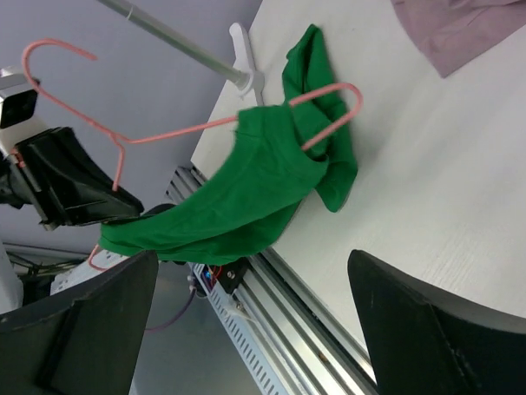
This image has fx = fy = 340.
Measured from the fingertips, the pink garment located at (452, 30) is 37 centimeters away.
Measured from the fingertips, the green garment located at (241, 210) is 21 centimeters away.
